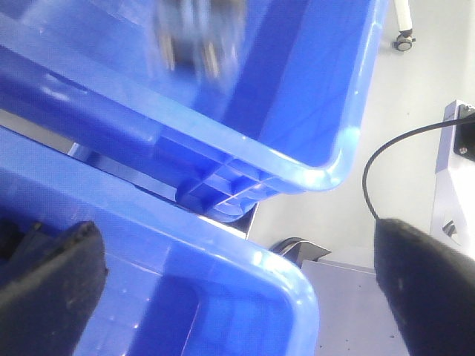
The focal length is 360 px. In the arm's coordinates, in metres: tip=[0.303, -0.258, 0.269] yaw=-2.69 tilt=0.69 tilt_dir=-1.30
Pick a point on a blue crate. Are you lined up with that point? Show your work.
Blue crate: at (248, 140)
Where the gripper would land if it went straight down: (205, 274)
Gap right in the image ≈ 0.016 m
Gap up in the image ≈ 0.070 m
Image right, in the arm's axes = (cos(yaw), sin(yaw)) = (cos(-2.69), sin(-2.69)) = (-0.900, -0.436)
Image up, in the arm's axes = (-sin(yaw), cos(yaw)) = (0.436, -0.900)
Move = gap right · image right + gap up · image up = 0.016 · (-0.900, -0.436) + 0.070 · (0.436, -0.900) = (0.016, -0.070) m
Target = tip + move = (0.303, -0.258) + (0.016, -0.070) = (0.319, -0.328) m
Distance to move = √(0.016² + (-0.070)²) = 0.072 m
Lined up (within 0.02 m)? 0.072 ≥ 0.02, so no
